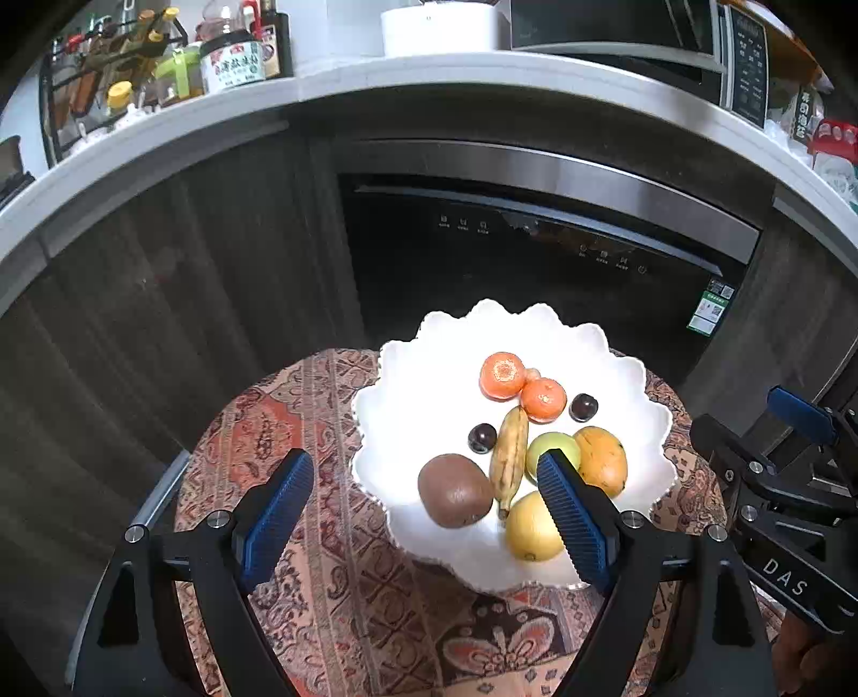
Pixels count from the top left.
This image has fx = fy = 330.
In this photo, the way the patterned cloth near (355, 618) must go, left or right, to reach the green apple near (546, 441) is right.
The horizontal direction the patterned cloth near (355, 618) must move in the image to reach the lemon near (531, 531) is right.
the white scalloped bowl near (424, 402) is the destination; in depth from the camera, the patterned cloth near (355, 618) goes farther
The depth of the white scalloped bowl near (424, 402) relative to the lemon near (531, 531), from the camera's perspective: farther.
In the camera's frame, moving the white scalloped bowl near (424, 402) to where the green apple near (546, 441) is takes 4 inches to the right, 1 inch down and 2 inches back.
The vertical direction in the picture that takes the patterned cloth near (355, 618) to the green apple near (546, 441) is up.
